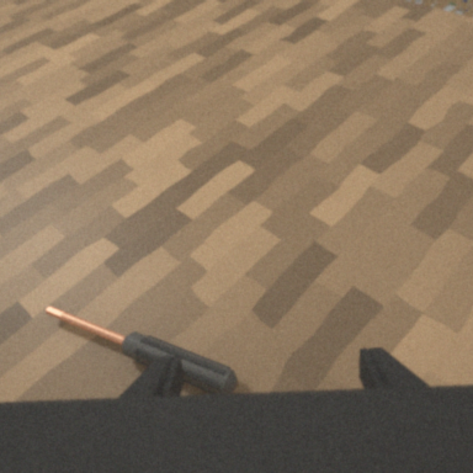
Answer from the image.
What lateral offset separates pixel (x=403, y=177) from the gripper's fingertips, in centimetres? Right: 9 centimetres.
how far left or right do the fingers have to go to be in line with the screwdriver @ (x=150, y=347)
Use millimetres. Left: 53 millimetres.
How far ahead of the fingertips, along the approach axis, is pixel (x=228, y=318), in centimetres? 9 centimetres.
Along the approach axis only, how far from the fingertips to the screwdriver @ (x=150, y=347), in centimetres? 6 centimetres.
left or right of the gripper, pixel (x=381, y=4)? Right.
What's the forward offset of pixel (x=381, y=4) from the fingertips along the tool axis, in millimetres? 346 millimetres.
